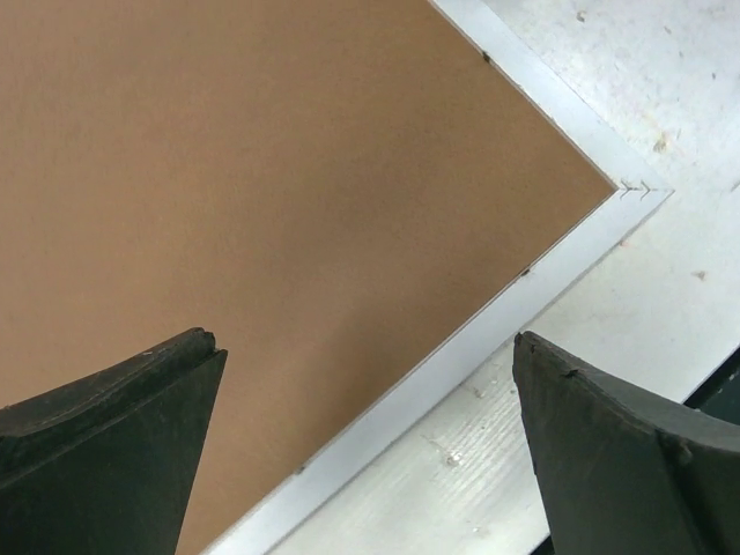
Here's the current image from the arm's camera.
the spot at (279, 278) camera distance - 257 mm
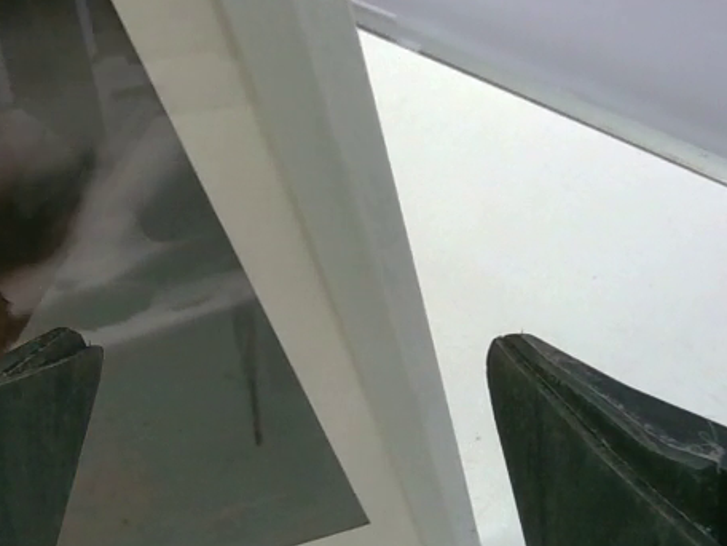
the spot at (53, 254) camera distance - 169 mm
